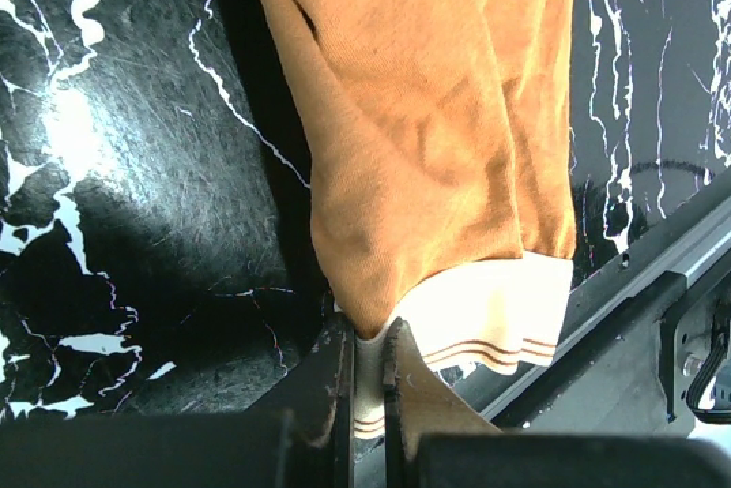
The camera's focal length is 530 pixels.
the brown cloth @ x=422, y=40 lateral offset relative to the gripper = right: 1 cm
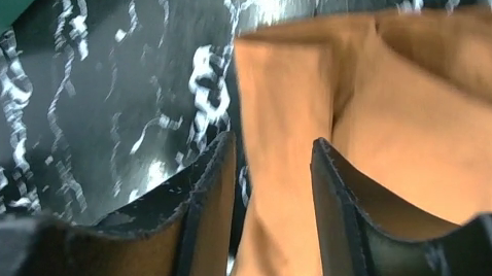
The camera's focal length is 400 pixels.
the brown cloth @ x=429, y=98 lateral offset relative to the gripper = right: 6 cm
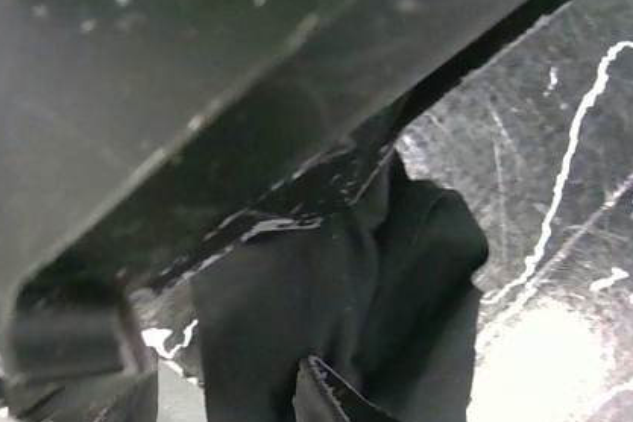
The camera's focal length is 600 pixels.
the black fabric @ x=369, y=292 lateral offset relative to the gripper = right: 4 cm
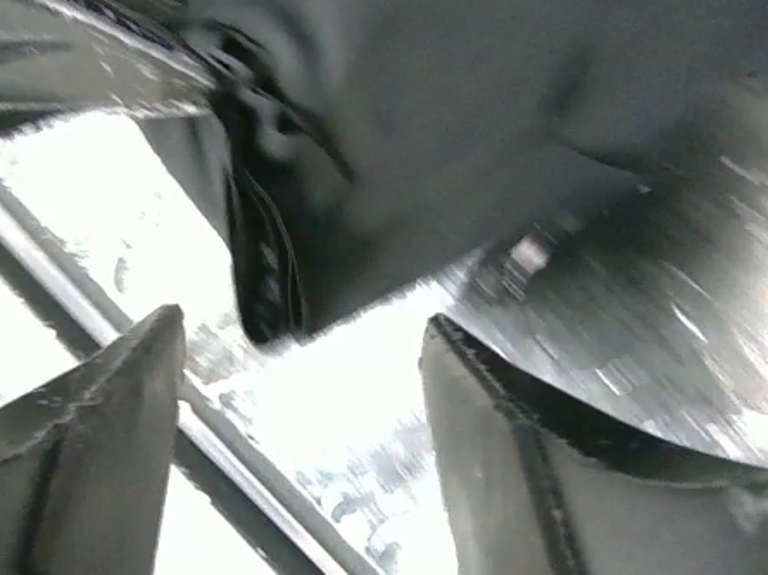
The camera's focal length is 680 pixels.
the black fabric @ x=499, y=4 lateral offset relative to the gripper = right: 4 cm
